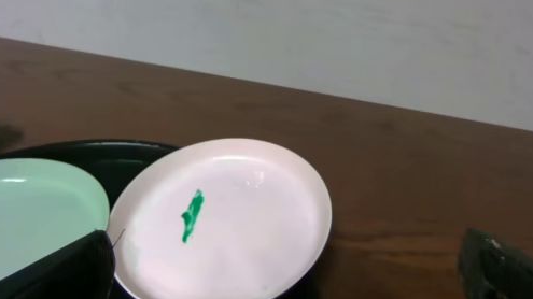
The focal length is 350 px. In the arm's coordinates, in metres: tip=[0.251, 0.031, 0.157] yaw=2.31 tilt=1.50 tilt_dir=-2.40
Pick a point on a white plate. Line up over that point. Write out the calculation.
White plate: pixel (228, 230)
Going straight down, the gripper lands: below the image
Gap right in the image ≈ -0.031 m
Gap up in the image ≈ 0.153 m
Image right, in the arm's axes = (cos(yaw), sin(yaw)) = (cos(2.31), sin(2.31)) = (-0.674, 0.739)
Image up, in the arm's axes = (-sin(yaw), cos(yaw)) = (-0.739, -0.674)
Move = gap right * image right + gap up * image up = -0.031 * (-0.674, 0.739) + 0.153 * (-0.739, -0.674) = (-0.092, -0.126) m
Target = tip + move = (0.251, 0.031) + (-0.092, -0.126) = (0.159, -0.095) m
Distance to move = sqrt((-0.092)^2 + (-0.126)^2) = 0.156 m
Lined up already (within 0.02 m)? 0.156 >= 0.02, so no
